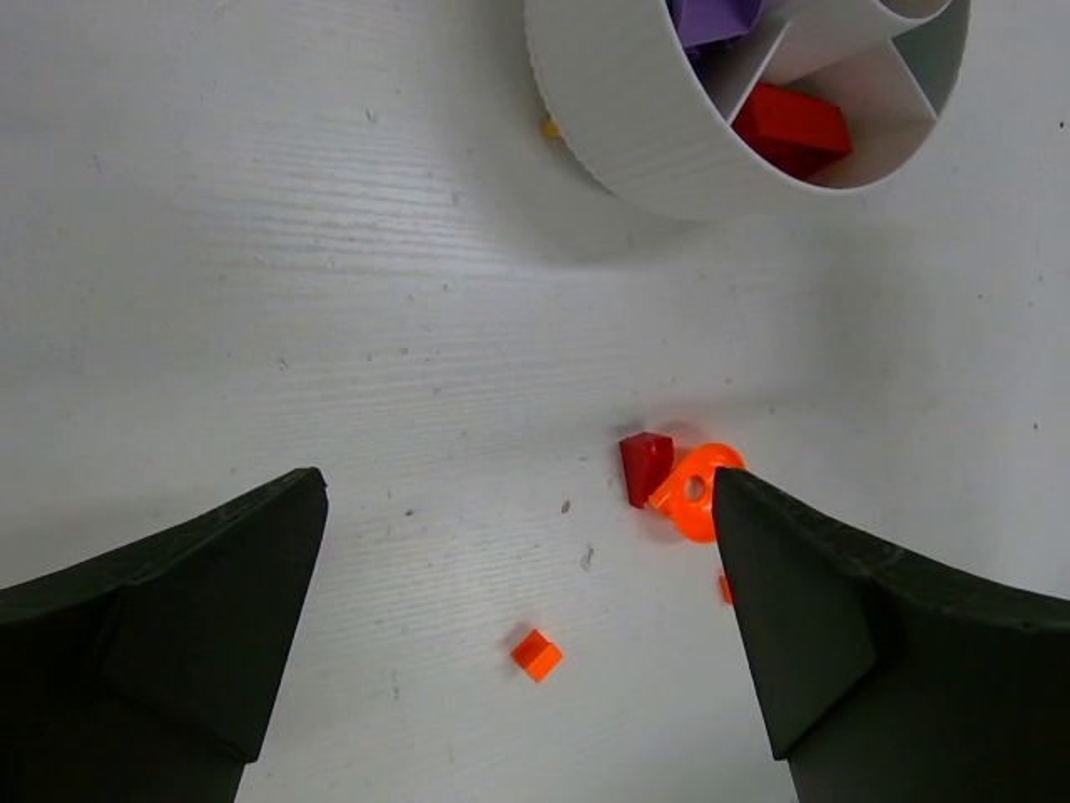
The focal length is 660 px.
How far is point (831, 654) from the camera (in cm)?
8.9
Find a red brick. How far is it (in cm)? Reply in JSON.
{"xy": [789, 129], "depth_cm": 22.4}
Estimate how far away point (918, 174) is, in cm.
38.1
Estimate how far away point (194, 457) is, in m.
0.218
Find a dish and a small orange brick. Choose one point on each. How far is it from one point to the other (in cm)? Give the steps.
Dish: at (659, 159), depth ≈ 21.9 cm
Small orange brick: at (535, 654), depth ≈ 27.6 cm
Gap in the image plane ≈ 19.2 cm
Depth gap = 27.6 - 21.9 = 5.7 cm
Total distance = √(gap in the image plane² + depth gap²) = √(19.2² + 5.7²) = 20.0 cm
